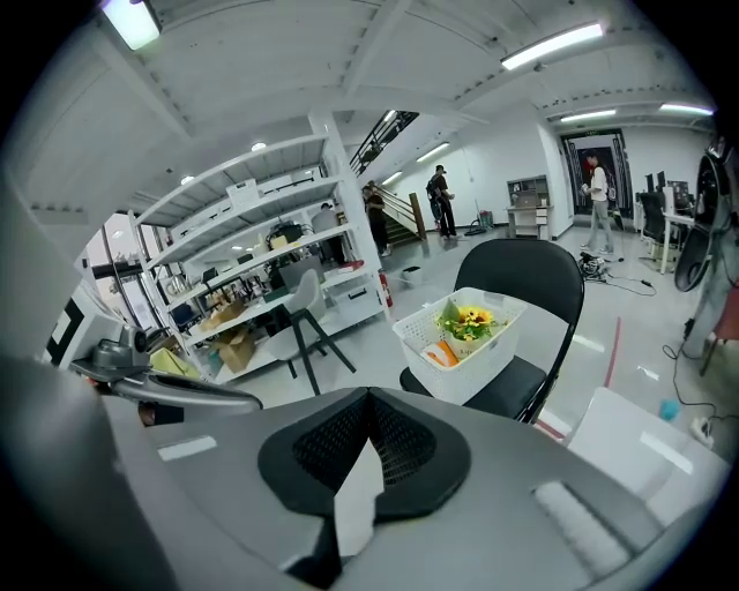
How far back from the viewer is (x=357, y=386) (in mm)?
1138

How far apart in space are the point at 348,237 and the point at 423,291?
3.812 ft

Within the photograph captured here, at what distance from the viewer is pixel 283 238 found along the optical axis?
4.208 ft

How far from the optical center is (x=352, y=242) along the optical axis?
1925 millimetres

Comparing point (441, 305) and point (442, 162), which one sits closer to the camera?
point (441, 305)

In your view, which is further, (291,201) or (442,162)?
(442,162)

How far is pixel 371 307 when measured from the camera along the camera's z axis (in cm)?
167.9

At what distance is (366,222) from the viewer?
74.16 inches

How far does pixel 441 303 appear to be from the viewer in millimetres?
593

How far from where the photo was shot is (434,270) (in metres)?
2.583

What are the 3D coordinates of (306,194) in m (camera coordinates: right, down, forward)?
(-0.568, -0.957, 1.373)

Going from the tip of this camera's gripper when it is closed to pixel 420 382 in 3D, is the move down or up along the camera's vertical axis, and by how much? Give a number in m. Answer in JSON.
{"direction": "down", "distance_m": 0.226}

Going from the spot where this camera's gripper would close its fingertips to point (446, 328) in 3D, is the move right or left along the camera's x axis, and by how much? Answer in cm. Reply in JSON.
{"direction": "right", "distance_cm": 27.2}

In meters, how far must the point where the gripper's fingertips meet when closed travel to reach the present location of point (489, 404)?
0.513

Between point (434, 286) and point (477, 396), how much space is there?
1.933 metres

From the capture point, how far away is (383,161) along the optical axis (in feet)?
14.422

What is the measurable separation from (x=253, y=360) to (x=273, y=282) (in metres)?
0.802

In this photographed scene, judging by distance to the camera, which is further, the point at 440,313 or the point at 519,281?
the point at 440,313

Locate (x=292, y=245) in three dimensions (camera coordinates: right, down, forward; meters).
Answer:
(-0.616, -0.445, 1.290)

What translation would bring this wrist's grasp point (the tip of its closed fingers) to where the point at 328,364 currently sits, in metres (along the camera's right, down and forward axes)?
(-0.351, 0.493, 1.333)

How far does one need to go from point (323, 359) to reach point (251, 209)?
141.1 cm

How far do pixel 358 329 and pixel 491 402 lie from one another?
4.920ft

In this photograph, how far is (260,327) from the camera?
2.009 metres

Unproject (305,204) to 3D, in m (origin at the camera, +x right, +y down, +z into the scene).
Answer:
(-0.717, -1.070, 1.732)

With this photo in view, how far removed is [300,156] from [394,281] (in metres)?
1.884

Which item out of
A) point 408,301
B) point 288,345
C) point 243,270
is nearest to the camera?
point 288,345

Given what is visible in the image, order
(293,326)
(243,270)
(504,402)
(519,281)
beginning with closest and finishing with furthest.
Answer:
(504,402) < (519,281) < (293,326) < (243,270)
